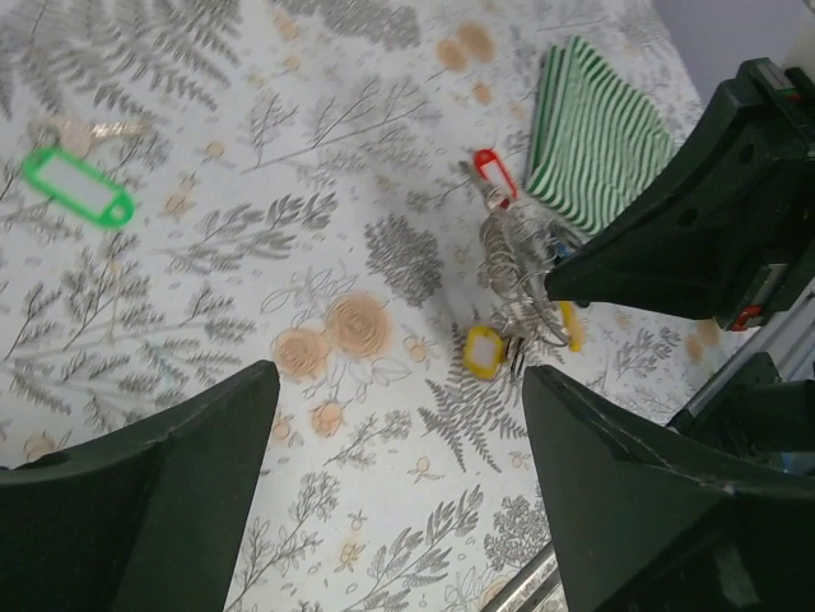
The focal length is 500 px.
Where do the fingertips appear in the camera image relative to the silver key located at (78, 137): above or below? below
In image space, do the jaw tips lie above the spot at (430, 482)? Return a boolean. true
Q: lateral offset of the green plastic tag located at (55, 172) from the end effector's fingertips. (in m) 0.16 m left
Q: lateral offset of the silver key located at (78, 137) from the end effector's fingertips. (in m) 0.16 m left
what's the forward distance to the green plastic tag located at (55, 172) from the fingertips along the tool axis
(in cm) about 12 cm
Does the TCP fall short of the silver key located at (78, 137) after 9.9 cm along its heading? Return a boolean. true
